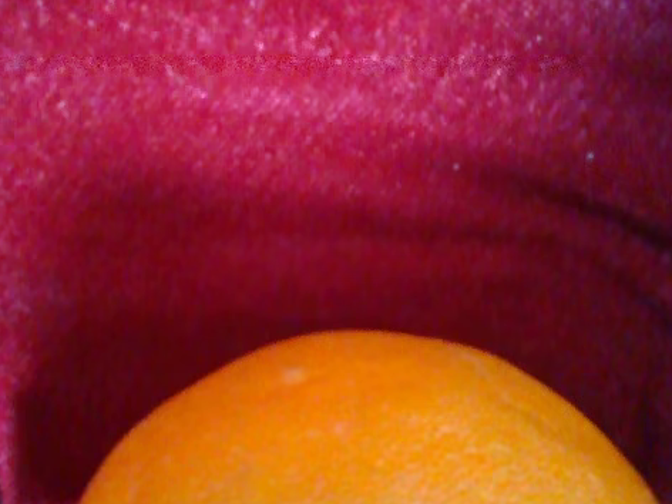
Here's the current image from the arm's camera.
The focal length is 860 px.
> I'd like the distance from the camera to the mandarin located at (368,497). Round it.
approximately 8 cm
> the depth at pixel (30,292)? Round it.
approximately 12 cm
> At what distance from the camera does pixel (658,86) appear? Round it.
approximately 11 cm
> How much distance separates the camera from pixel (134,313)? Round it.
approximately 12 cm
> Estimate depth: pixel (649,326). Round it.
approximately 13 cm
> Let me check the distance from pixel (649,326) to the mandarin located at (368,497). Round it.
approximately 6 cm
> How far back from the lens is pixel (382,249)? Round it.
approximately 12 cm
